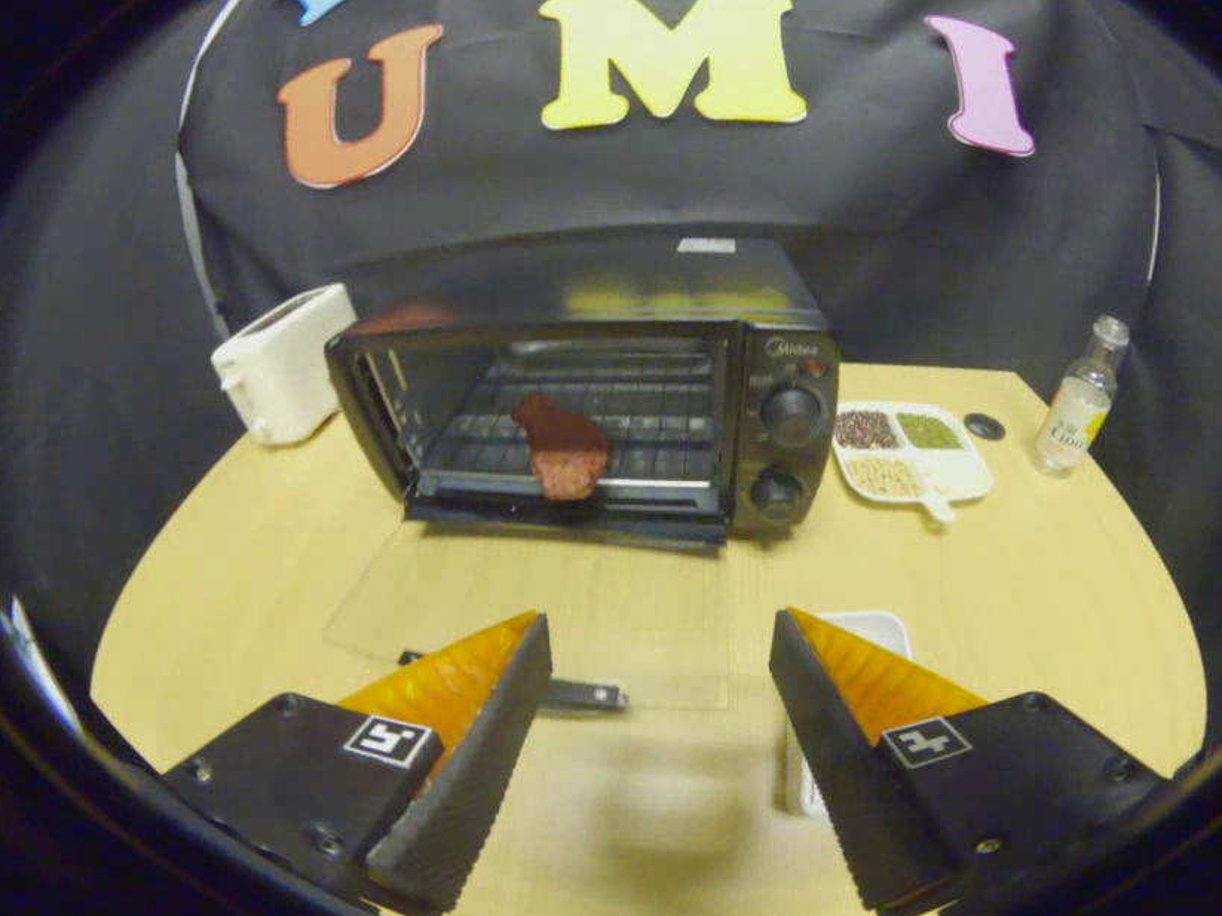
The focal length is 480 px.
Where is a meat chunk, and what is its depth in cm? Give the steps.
Pixel: (566, 435)
Opposite edges: (530, 457), (602, 429)
Apparent size = √((602 - 530)² + (457 - 429)²) = 77 px
Actual size ≈ 6.2 cm
Depth = focal length × actual size / apparent size = 480 × 6.2 / 77 = 38.6 cm
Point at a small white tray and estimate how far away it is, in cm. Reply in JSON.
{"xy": [948, 468], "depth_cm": 40.1}
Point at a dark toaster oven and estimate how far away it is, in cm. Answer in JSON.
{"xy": [658, 327], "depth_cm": 25.7}
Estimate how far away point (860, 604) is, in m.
0.30
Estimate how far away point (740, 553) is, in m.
0.36
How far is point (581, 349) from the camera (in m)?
0.52
